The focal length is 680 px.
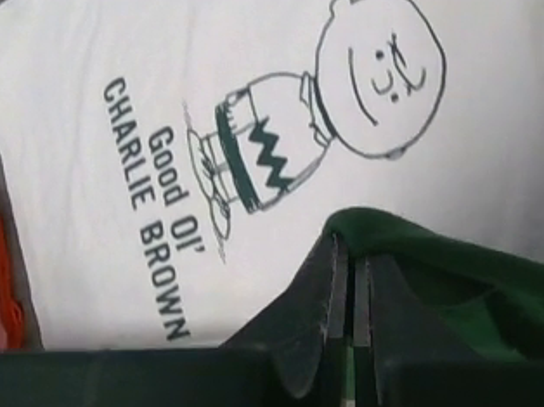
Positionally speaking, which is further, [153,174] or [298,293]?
[153,174]

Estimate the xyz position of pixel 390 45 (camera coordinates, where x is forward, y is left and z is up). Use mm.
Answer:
(376, -67, 89)

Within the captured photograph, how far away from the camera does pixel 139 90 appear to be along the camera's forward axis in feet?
1.760

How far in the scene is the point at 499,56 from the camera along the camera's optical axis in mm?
331

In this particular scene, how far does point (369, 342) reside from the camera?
0.282 ft

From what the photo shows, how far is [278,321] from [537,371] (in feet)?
0.208

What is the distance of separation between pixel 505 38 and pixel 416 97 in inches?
2.36

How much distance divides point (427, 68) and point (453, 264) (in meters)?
0.234

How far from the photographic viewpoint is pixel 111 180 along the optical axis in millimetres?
572

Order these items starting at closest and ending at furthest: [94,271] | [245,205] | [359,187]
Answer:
[359,187]
[245,205]
[94,271]

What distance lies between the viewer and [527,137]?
12.81 inches

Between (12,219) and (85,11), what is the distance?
22.6 cm

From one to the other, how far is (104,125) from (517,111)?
354 millimetres

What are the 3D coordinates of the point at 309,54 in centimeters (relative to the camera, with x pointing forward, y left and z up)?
(41.8, -2.3, 9.2)

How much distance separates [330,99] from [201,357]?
38.2 centimetres

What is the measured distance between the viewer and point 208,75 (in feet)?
1.579

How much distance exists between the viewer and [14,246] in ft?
2.264

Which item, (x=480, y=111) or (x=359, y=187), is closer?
(x=480, y=111)

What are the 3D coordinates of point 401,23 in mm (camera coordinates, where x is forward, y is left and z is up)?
(370, -72, 101)

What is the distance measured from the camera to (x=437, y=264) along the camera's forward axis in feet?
0.483

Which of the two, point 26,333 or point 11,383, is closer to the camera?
point 11,383

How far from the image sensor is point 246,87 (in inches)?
17.99

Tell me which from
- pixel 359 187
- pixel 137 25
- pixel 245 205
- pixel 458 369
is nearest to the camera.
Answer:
pixel 458 369
